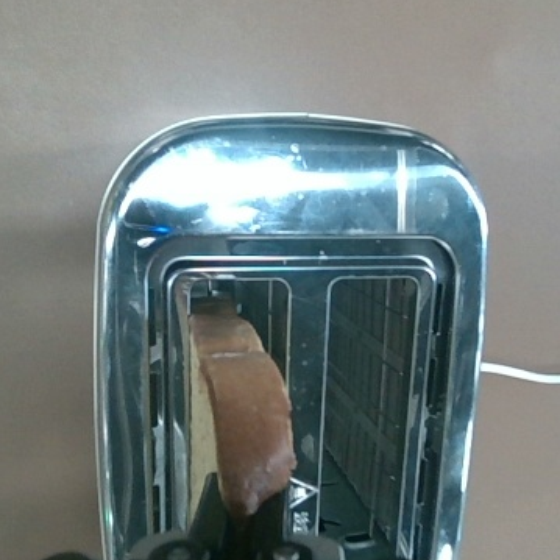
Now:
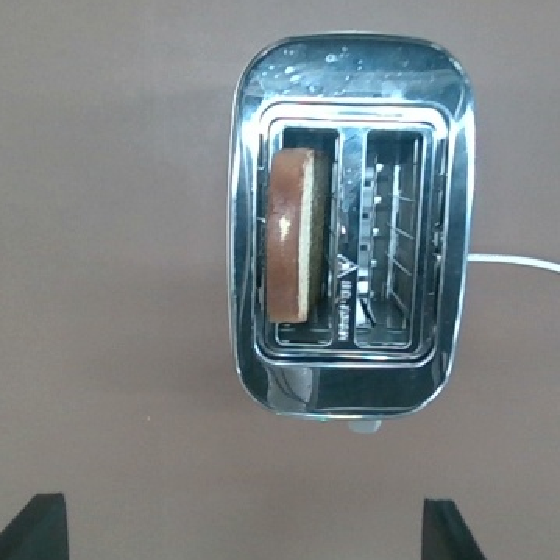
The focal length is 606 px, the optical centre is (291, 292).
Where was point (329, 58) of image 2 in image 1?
[269, 163]
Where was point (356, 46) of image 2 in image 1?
[313, 142]
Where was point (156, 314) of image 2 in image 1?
out of view
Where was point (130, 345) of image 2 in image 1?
out of view
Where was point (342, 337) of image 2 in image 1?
out of view
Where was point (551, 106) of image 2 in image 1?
[498, 178]
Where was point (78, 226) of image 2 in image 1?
out of view
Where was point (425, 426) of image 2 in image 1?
out of view
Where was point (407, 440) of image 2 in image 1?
out of view
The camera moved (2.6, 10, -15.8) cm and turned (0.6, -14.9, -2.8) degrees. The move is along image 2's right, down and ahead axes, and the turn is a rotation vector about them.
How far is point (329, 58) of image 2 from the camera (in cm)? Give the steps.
Match in image 1: (269, 163)
Lens distortion: small
Corrected for the turn = (269, 163) rotated by (-0.6, 14.9, 2.8) degrees = (435, 169)
Disparity in y = 169 − 58 = 111 px
Pixels from centre = 169 − 292 = -123 px
Depth = (focal length × move down − pixels from centre × move ahead) / disparity = (606 × 10 − (-123) × (-15.8)) / 111 = (6060 − 1943.4) / 111 = 4116.6 / 111 = 37.1 cm
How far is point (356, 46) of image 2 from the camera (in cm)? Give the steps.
Match in image 1: (313, 142)
Lens distortion: small
Corrected for the turn = (313, 142) rotated by (-0.6, 14.9, 2.8) degrees = (483, 147)
Disparity in x = 483 − 356 = 127 px
Pixels from centre = 483 − 291 = 192 px
Depth = (focal length × move right − pixels from centre × move ahead) / disparity = (606 × 2.6 − 192 × (-15.8)) / 127 = (1575.6 − (-3033.6)) / 127 = 4609.2 / 127 = 36.3 cm
